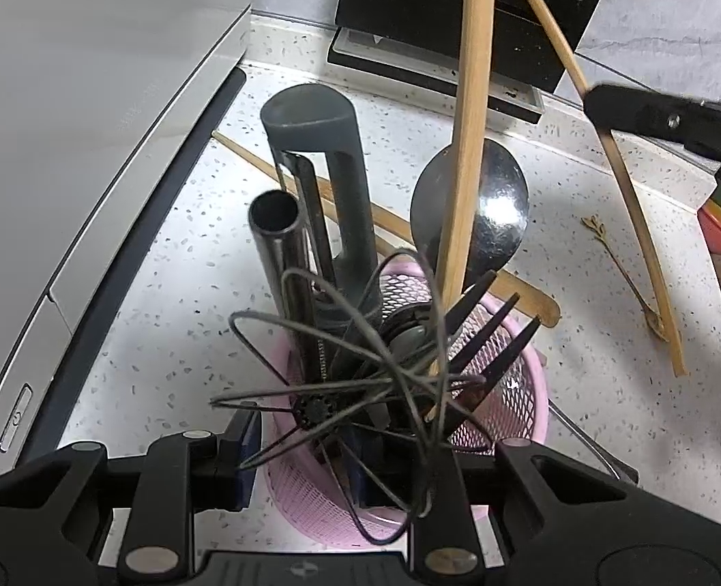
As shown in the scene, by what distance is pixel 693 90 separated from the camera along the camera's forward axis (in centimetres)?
34.8

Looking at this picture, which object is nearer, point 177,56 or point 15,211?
point 15,211

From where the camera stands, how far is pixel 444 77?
0.345 meters

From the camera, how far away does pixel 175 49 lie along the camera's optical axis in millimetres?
233

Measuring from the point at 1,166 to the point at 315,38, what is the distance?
30.7cm

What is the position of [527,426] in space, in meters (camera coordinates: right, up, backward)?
(0.057, -0.045, -0.163)

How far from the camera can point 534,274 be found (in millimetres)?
329

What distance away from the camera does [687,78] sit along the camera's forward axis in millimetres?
341

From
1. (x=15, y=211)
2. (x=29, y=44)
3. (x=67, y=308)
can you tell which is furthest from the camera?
(x=67, y=308)

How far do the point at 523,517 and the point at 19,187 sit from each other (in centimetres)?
16.7

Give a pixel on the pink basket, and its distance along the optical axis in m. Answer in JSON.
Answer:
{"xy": [526, 389], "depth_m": 0.167}

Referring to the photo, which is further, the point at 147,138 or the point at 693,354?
the point at 693,354

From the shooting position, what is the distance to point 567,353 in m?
0.299

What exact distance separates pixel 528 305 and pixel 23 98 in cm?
29.0

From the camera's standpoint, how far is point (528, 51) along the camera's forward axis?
0.310m

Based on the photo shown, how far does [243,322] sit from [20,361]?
4.77 inches

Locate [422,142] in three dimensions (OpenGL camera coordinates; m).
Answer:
(0.049, 0.116, -0.380)

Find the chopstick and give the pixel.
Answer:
[624,178]

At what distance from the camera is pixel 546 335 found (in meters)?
0.303
